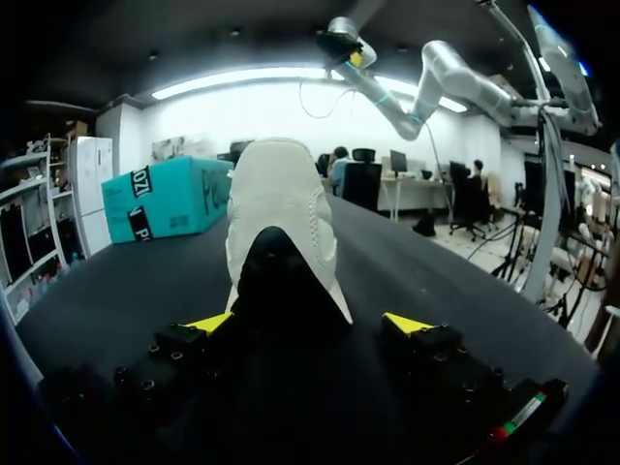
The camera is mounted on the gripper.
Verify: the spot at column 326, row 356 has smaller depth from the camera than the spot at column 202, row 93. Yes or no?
yes
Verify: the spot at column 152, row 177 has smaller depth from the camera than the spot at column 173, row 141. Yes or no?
yes
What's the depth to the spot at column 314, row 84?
2.74 meters
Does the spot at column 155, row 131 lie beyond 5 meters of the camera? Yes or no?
no
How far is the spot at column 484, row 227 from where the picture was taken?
2.67 meters
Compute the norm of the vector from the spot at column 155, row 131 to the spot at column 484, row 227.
6.13 meters
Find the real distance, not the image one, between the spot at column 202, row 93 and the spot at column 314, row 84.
1.91 meters
